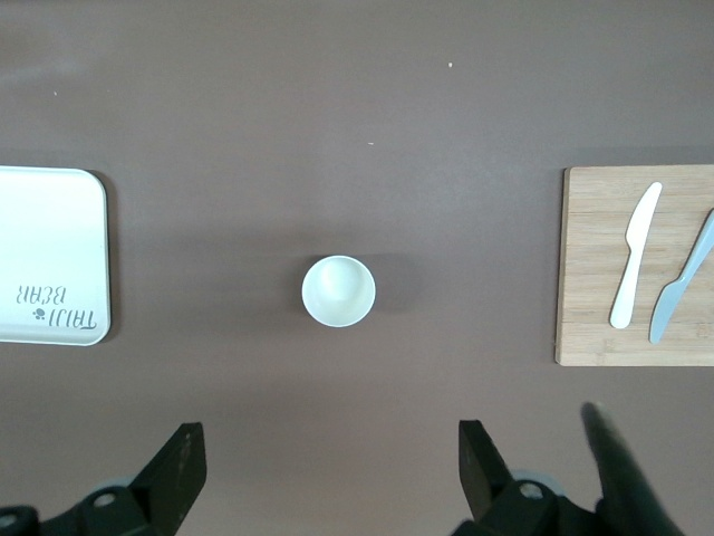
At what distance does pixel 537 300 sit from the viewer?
528 millimetres

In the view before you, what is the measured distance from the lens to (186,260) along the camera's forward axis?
0.535 meters

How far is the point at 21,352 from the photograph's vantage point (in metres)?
0.560

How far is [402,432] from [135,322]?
37.1 centimetres

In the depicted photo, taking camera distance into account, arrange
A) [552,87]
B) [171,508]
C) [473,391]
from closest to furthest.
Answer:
1. [171,508]
2. [552,87]
3. [473,391]

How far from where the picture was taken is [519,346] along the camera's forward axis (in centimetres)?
53.7

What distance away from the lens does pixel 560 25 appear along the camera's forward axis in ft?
1.587

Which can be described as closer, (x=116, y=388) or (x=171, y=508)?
(x=171, y=508)

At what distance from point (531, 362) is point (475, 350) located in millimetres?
72

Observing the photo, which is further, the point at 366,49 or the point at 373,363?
the point at 373,363

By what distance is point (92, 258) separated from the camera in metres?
0.536

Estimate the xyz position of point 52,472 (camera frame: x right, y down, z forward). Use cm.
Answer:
(-41.8, 27.7, 58.3)

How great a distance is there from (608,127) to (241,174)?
1.427 ft

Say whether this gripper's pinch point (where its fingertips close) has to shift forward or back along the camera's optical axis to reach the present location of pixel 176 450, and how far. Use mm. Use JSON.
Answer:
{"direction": "back", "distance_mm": 36}

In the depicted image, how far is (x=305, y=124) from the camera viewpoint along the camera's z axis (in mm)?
508

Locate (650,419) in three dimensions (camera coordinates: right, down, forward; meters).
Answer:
(0.370, 0.190, 0.544)

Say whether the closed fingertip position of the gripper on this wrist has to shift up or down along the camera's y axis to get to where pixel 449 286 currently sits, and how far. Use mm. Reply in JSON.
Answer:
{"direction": "up", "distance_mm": 39}

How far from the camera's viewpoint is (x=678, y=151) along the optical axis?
49.8 cm

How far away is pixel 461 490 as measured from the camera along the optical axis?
22.28 inches

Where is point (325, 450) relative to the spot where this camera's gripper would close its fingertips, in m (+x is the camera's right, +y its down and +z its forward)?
(-0.034, 0.177, 0.401)

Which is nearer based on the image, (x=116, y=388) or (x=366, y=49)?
(x=366, y=49)

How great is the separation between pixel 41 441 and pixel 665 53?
91.4 centimetres

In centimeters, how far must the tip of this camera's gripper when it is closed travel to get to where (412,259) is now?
37.8

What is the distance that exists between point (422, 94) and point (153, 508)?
1.595 feet

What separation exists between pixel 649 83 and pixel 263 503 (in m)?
0.707

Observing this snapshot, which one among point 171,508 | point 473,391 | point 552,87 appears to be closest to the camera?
point 171,508

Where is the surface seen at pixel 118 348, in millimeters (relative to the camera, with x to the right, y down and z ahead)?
(-312, 102, 555)
